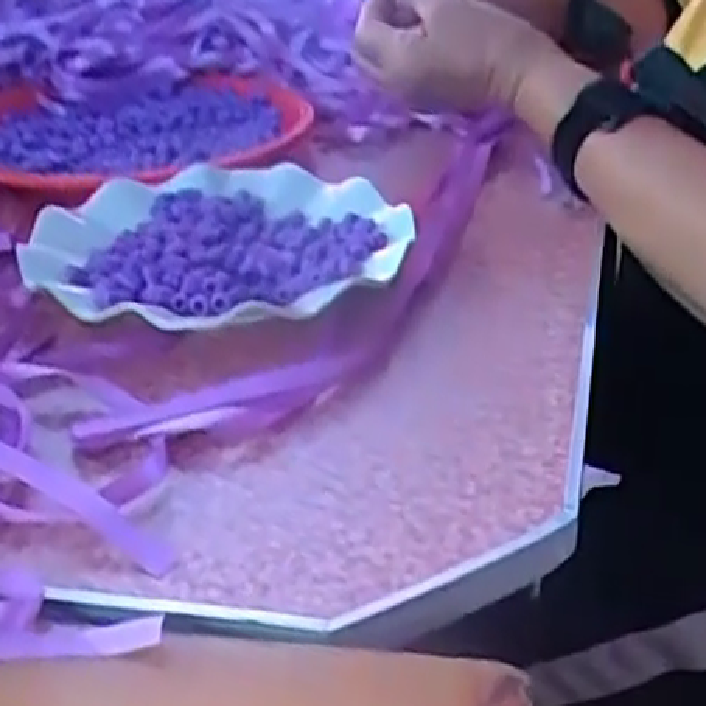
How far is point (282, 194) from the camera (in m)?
0.558
